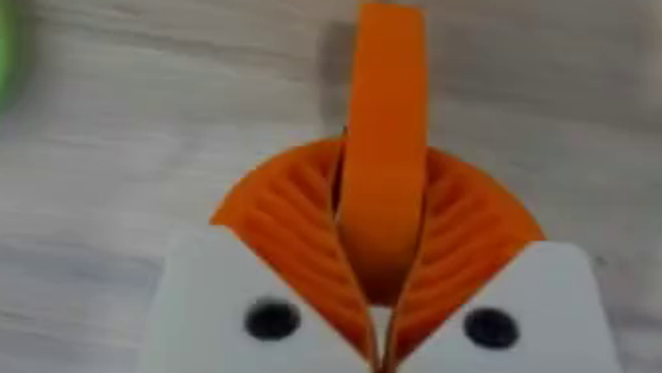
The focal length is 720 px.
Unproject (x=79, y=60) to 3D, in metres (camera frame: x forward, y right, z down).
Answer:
(0.267, -0.092, -0.047)

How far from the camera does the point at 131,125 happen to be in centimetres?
28.0

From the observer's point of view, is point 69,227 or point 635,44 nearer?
point 635,44

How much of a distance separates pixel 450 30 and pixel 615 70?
0.207 ft

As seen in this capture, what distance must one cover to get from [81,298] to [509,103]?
20.2 centimetres

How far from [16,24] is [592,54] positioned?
206 millimetres

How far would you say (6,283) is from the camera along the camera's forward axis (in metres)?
0.32

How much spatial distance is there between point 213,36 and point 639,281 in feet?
0.66

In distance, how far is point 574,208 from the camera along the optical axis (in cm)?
28.8

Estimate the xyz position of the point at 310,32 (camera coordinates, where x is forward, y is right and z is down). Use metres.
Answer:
(0.256, -0.007, -0.055)

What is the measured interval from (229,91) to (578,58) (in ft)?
0.42

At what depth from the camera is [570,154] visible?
27.6 centimetres

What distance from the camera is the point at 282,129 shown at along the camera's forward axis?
0.28 meters

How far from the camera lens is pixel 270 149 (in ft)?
0.92

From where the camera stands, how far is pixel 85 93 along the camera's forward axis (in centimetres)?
27.4

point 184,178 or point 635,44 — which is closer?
point 635,44

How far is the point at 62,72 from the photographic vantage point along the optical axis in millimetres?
270

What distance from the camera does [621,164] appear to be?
0.28m

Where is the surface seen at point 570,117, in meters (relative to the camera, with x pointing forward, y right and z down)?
(0.268, 0.091, -0.026)

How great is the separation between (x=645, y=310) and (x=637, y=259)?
28 millimetres
